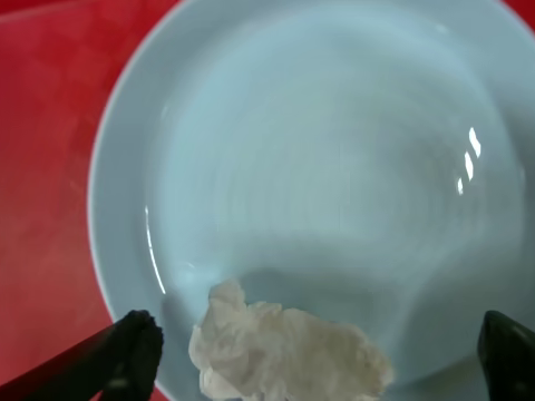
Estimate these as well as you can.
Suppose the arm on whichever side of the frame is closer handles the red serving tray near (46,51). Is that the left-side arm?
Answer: yes
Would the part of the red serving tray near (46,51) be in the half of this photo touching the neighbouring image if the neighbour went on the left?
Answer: yes
